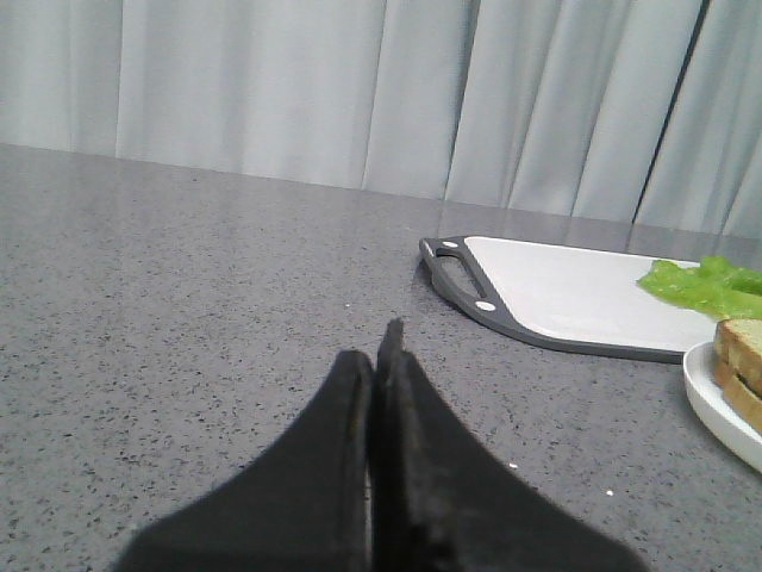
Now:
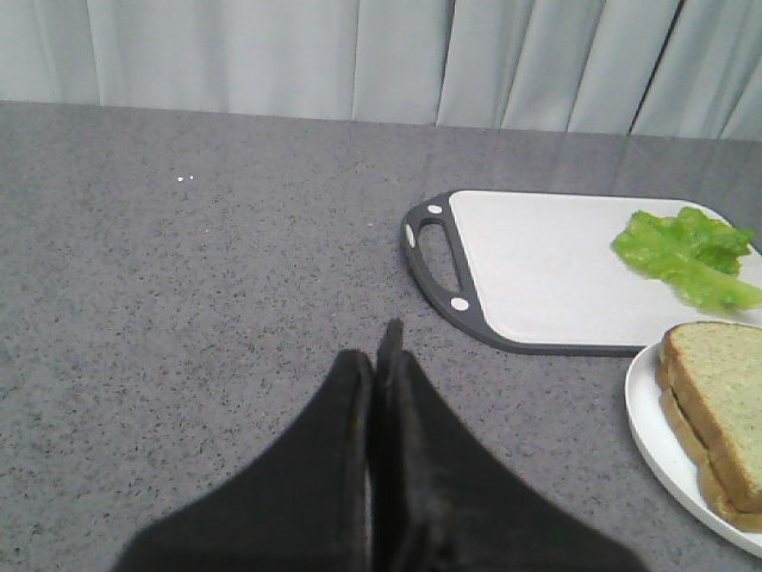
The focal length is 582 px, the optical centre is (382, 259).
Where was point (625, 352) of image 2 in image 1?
[673, 356]
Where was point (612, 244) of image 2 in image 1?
[638, 282]
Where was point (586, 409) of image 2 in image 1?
[641, 399]
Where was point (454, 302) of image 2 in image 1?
[479, 304]
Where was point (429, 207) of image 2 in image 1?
[444, 242]
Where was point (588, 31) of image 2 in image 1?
[589, 121]
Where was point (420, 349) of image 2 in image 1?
[446, 338]
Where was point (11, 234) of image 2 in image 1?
[4, 221]
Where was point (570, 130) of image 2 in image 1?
[575, 215]
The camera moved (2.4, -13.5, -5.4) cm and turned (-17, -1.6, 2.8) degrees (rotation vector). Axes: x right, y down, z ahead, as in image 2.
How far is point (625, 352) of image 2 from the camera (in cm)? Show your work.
In image 1: (673, 356)
Lens distortion: small
With the camera's turn undone = (673, 356) rotated by (17, 1.6, -2.8) degrees = (693, 167)
Disparity in y = 167 − 352 = -185 px
Pixels from centre = 167 − 259 = -92 px
Depth = (focal length × move down − pixels from centre × move ahead) / disparity = (582 × (-13.5) − (-92) × (-5.4)) / (-185) = (-7857 − 496.8) / (-185) = -8353.8 / (-185) = 45.2 cm
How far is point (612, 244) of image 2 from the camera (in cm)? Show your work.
In image 1: (638, 282)
Lens distortion: small
With the camera's turn undone = (638, 282) rotated by (17, 1.6, -2.8) degrees = (664, 91)
Disparity in y = 91 − 244 = -153 px
Pixels from centre = 91 − 259 = -168 px
Depth = (focal length × move down − pixels from centre × move ahead) / disparity = (582 × (-13.5) − (-168) × (-5.4)) / (-153) = (-7857 − 907.2) / (-153) = -8764.2 / (-153) = 57.3 cm
